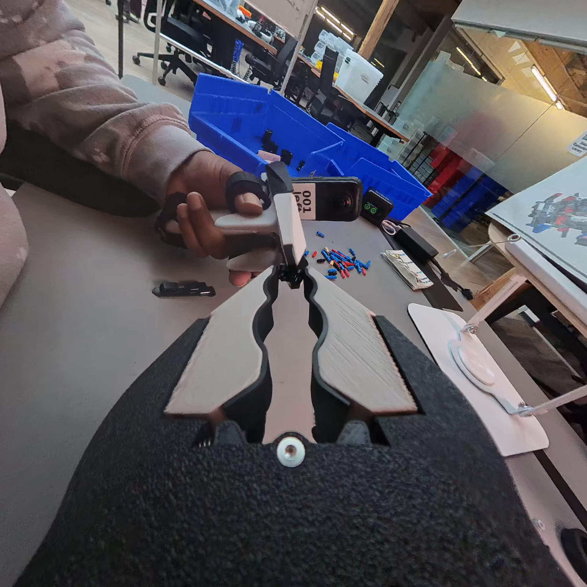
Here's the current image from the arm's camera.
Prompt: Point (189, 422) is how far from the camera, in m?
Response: Roughly 0.06 metres from the viewpoint.

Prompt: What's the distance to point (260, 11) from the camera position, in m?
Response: Approximately 1.74 metres.

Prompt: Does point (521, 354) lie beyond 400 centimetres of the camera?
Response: No

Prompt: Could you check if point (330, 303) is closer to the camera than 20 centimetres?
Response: Yes

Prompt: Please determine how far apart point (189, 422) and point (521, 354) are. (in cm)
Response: It's about 319 centimetres.

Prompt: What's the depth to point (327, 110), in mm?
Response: That's 3135 millimetres.

